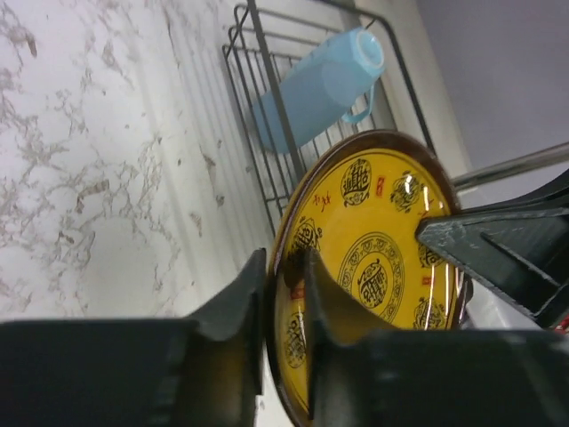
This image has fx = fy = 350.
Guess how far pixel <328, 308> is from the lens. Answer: About 0.08m.
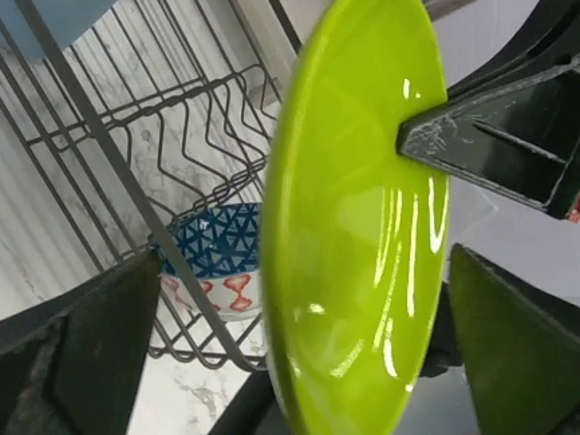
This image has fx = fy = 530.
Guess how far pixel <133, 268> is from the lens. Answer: About 0.13m.
